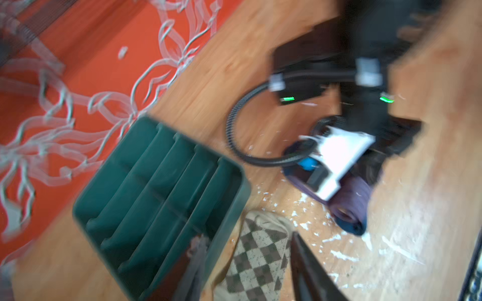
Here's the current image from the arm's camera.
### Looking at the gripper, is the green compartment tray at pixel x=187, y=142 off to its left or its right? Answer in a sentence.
That's left.

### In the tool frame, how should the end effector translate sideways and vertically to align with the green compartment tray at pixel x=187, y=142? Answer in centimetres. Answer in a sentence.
It's 11.2cm to the left and 6.1cm down.

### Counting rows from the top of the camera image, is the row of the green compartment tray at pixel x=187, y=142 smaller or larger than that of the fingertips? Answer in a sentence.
The row number is smaller for the green compartment tray at pixel x=187, y=142.

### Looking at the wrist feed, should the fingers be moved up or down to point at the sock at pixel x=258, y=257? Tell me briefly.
Looks like down.

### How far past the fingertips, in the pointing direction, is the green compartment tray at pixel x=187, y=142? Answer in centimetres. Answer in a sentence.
I'd say 25.1cm.

